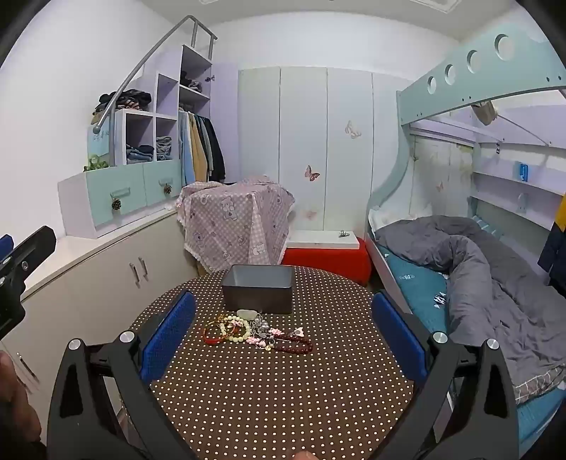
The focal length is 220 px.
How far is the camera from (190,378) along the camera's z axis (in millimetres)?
263

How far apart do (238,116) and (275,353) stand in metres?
1.835

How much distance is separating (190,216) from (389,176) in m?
1.546

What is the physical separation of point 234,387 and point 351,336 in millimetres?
226

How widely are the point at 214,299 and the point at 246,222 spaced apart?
72.5 centimetres

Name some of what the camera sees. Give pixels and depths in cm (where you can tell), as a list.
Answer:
- pink bear-print cloth [241,219]: 117.5 cm
- dark grey open box [259,288]: 41.3 cm
- red bench [325,262]: 160.4 cm
- bunk bed [478,265]
- round brown polka-dot table [283,389]: 25.6 cm

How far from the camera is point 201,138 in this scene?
140.7cm

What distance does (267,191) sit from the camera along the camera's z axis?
1.373 meters

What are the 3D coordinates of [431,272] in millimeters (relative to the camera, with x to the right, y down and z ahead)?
(853, 239, 1023)

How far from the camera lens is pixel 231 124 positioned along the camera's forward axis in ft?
5.364

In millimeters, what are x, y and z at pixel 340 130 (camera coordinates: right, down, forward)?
(472, -819, 1610)

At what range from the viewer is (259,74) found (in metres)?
1.526

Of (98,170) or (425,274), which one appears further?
(425,274)

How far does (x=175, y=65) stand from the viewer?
1.051 m

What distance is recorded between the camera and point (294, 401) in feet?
0.768

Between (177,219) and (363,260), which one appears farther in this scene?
(363,260)

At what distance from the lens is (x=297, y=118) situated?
162.8 centimetres

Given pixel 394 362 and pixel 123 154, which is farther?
pixel 123 154
